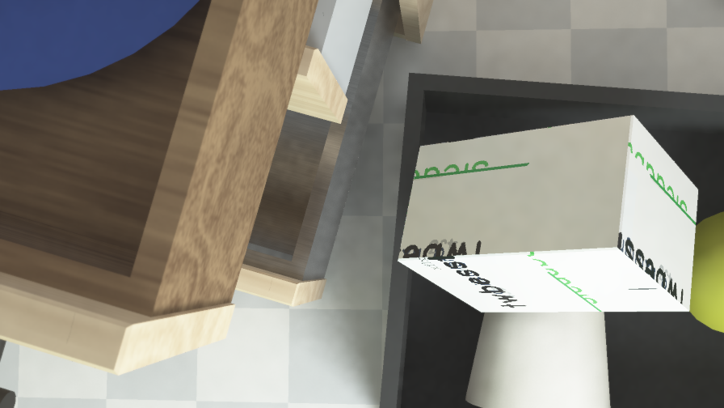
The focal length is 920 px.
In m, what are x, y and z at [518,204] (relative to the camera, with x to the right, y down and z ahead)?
(0.069, 0.000, 0.405)

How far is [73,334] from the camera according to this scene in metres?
0.211

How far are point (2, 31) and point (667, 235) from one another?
0.930 ft

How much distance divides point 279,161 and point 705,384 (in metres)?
0.283

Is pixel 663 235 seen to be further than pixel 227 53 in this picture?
Yes

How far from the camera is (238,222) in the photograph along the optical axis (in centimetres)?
29.4

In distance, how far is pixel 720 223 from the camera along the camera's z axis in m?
0.490

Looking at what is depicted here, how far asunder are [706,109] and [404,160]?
0.520ft

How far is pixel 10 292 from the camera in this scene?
213 mm

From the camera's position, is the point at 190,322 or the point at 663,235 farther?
the point at 663,235

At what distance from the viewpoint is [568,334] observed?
0.476 metres

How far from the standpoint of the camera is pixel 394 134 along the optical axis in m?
0.566

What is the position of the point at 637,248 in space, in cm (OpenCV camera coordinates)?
(11.3, 1.9, 38.0)

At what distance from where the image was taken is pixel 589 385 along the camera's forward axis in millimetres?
476

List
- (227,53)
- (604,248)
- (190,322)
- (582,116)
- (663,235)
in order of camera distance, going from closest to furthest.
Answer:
1. (227,53)
2. (190,322)
3. (604,248)
4. (663,235)
5. (582,116)

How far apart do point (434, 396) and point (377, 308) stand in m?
0.062

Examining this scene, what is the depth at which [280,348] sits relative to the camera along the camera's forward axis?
563 mm

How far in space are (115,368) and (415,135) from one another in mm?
301

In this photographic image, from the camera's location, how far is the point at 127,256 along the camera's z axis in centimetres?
28.7

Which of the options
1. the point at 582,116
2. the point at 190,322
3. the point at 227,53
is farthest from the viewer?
the point at 582,116

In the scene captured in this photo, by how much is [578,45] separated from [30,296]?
0.421 m

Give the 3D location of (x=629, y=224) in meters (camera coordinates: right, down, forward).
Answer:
(0.109, 0.008, 0.376)

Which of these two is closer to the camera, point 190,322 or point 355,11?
point 190,322
